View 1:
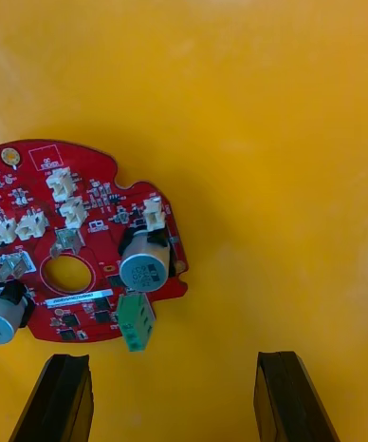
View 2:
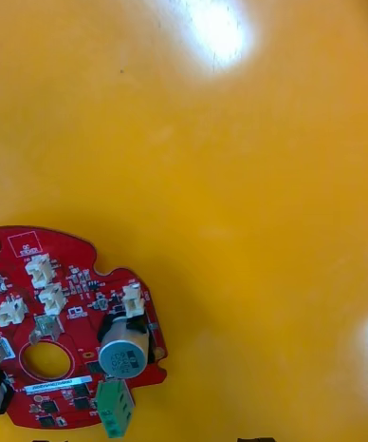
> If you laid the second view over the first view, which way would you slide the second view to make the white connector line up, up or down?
up
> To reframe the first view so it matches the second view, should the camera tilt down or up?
up
